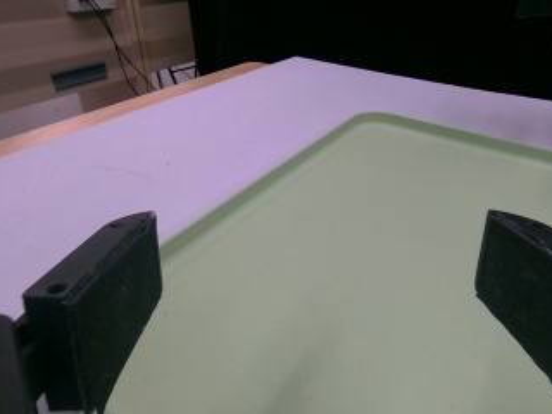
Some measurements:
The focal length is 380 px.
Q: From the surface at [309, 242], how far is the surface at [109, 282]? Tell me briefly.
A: About 18.7 centimetres.
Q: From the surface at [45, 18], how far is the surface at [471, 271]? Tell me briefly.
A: About 138.4 centimetres.
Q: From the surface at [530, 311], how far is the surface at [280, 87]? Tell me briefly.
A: About 49.6 centimetres.
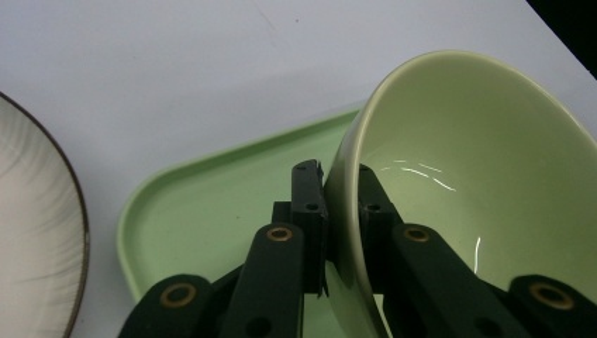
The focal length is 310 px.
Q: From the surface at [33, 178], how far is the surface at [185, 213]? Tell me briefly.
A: About 6.3 centimetres.
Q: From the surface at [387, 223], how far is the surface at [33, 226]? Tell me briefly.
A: About 13.8 centimetres.
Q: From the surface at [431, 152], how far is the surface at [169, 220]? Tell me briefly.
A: About 12.7 centimetres.
